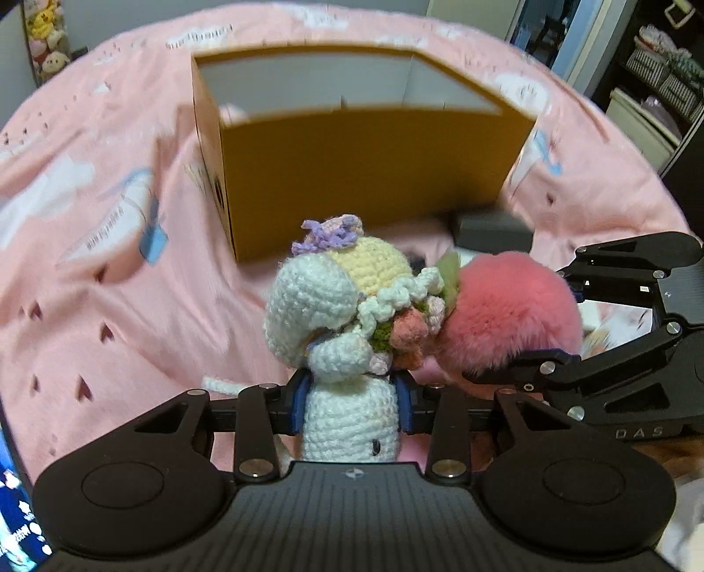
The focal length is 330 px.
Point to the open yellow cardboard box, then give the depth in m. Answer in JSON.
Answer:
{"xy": [370, 176], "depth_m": 0.233}

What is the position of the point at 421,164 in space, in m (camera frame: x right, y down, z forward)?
(0.055, -0.104, 0.247)

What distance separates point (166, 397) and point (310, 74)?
1.213 ft

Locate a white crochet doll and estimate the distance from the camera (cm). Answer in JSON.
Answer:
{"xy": [348, 423], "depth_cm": 11.4}

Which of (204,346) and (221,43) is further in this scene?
(221,43)

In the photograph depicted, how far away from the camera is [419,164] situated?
0.24 metres

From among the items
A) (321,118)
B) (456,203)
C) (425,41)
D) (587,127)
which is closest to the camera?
(321,118)

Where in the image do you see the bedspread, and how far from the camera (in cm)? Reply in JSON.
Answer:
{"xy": [110, 286], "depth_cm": 18.1}

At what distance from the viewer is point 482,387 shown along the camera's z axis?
0.484 feet

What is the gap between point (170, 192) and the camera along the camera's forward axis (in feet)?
0.92

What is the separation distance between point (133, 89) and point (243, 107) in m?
0.27

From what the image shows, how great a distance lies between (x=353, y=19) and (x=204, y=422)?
3.909ft

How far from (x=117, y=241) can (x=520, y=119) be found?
1.202 feet

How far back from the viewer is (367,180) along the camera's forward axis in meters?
0.23

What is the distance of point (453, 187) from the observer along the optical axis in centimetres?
29.1

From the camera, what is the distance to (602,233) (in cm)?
30.0

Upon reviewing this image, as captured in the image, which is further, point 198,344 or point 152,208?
point 152,208

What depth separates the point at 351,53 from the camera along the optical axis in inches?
12.85

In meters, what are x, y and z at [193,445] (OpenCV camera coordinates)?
(-0.039, 0.037, 0.067)

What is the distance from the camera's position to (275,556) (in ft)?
0.12
